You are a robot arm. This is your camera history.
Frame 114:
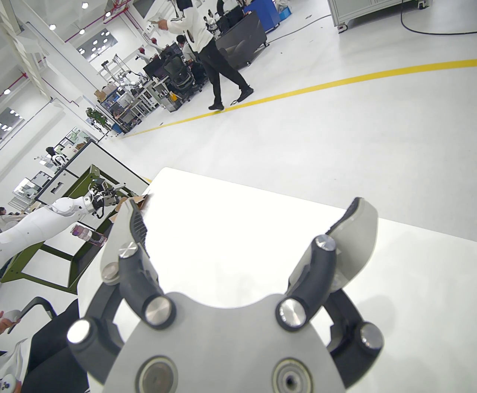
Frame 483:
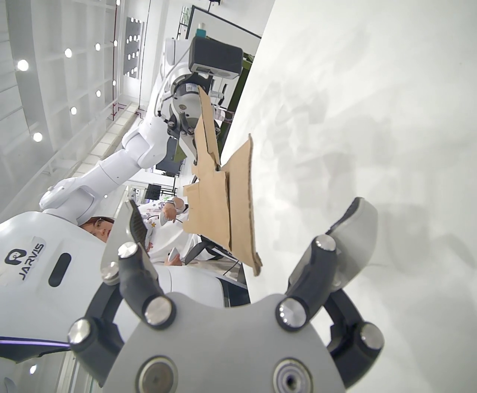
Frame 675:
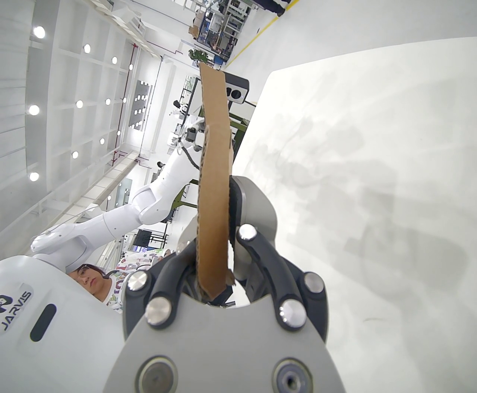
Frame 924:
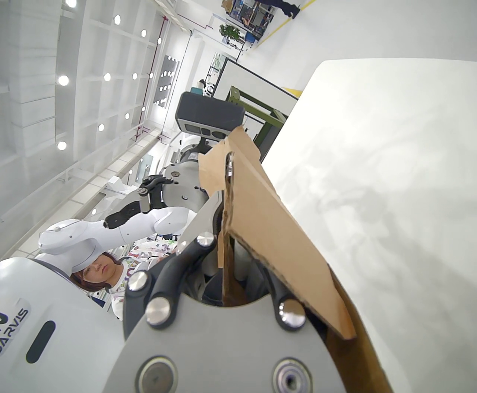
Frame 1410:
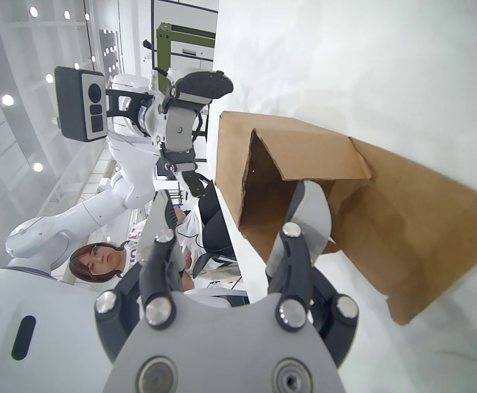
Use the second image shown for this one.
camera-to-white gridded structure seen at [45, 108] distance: 3384 millimetres
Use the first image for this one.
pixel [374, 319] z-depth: 185 millimetres
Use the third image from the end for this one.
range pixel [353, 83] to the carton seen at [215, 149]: 301 millimetres
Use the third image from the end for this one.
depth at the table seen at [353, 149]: 247 millimetres
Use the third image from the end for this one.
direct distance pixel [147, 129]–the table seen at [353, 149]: 6302 millimetres
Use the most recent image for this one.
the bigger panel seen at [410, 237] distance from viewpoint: 92 millimetres
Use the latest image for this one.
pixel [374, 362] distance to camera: 109 millimetres
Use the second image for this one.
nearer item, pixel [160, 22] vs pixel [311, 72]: pixel [311, 72]
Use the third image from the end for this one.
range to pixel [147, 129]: 5542 millimetres
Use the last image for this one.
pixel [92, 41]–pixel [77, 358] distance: 6503 millimetres
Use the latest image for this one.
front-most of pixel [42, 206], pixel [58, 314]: pixel [58, 314]
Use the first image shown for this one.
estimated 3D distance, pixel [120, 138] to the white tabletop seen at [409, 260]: 5272 millimetres
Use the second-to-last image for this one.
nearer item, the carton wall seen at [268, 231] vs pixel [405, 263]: the carton wall seen at [268, 231]
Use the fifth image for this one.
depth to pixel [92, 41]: 4141 millimetres
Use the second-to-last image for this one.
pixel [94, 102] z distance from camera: 4019 millimetres
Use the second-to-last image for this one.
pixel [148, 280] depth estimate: 67 millimetres
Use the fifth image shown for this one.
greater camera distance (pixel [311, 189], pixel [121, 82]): pixel [121, 82]
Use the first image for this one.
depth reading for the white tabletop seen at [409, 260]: 196 millimetres
